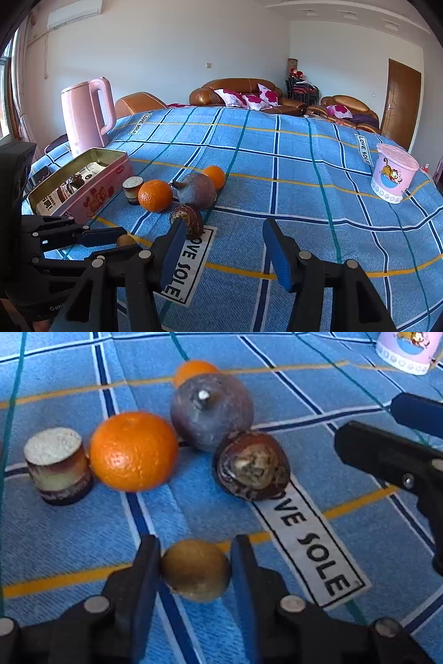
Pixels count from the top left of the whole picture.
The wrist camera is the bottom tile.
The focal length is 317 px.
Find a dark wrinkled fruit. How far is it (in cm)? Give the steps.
Location: (252, 466)
Opposite edges: (213, 472), (288, 460)
Size in pixels = √((288 - 213)² + (472 - 460)²) = 76 px
Physical size ≈ 4.0 cm
Distance from the camera = focal length · physical size / size in pixels = 317 · 4.0 / 76 = 16.7 cm
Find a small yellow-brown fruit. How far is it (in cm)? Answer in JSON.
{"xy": [195, 570], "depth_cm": 11.1}
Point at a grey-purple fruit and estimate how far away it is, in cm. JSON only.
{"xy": [210, 411], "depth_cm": 16.8}
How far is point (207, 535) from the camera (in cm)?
15.1
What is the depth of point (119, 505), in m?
0.16
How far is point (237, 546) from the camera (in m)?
0.11
